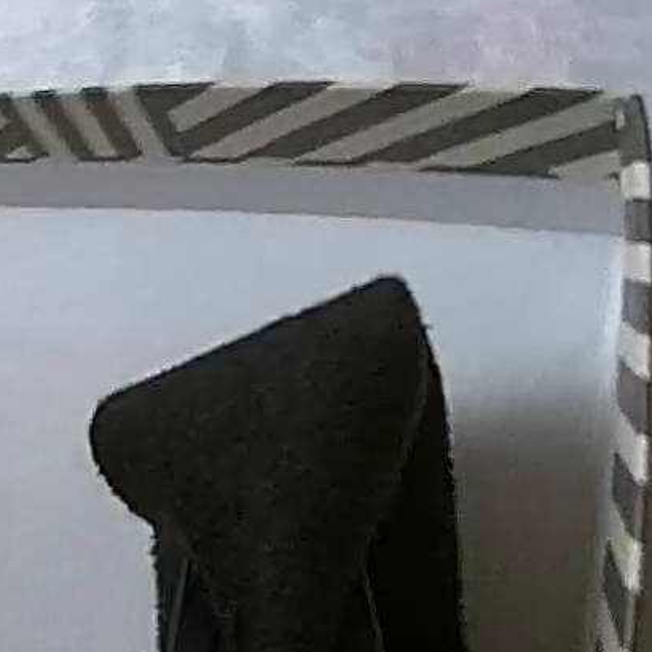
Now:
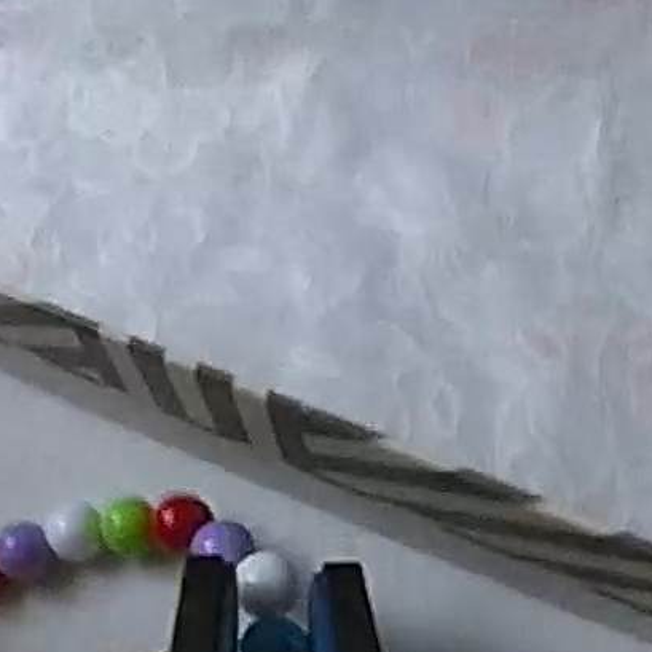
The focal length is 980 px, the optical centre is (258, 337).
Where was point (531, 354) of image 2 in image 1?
[364, 64]
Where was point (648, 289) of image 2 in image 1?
out of view
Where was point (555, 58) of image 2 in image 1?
out of view
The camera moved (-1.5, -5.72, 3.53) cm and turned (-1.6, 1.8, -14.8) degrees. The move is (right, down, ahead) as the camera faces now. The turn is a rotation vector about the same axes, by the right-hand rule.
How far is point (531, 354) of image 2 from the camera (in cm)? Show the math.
Match in image 1: (364, 64)
Lens distortion: too large to triangulate
Estimated depth: about 15.6 cm
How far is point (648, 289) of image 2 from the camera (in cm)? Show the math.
Match in image 1: out of view, so can't triangulate
Estimated depth: about 15.6 cm
